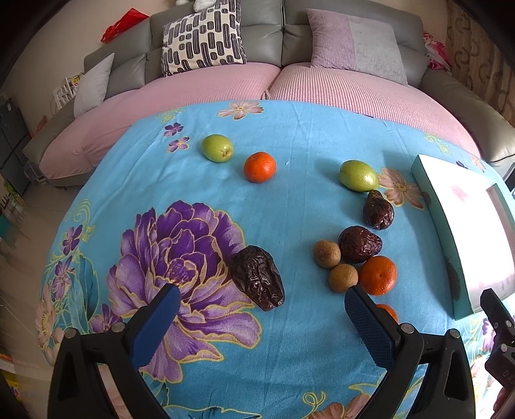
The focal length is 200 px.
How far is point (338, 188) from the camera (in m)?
0.22
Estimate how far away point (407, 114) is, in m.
0.34
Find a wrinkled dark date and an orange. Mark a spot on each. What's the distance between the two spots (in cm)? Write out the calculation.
Wrinkled dark date: at (256, 277), depth ≈ 14.8 cm
Orange: at (377, 275), depth ≈ 14.3 cm
Difference across the image ≈ 10.2 cm
Depth difference = 14.8 − 14.3 = 0.5 cm
Distance = √(difference across the image² + depth difference²) = √(10.2² + 0.5²) = 10.2 cm
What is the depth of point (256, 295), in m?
0.15
